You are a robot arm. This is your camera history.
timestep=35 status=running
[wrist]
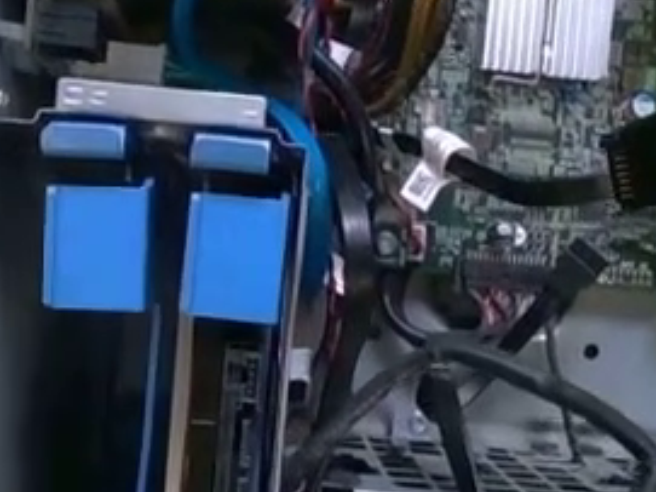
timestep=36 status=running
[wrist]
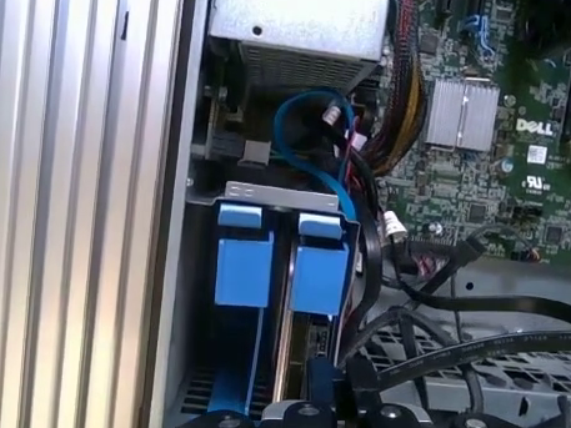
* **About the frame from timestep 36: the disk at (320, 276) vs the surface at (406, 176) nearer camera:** the disk at (320, 276)
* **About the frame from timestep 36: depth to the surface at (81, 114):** 33.6 cm
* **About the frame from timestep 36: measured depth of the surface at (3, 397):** 34.7 cm
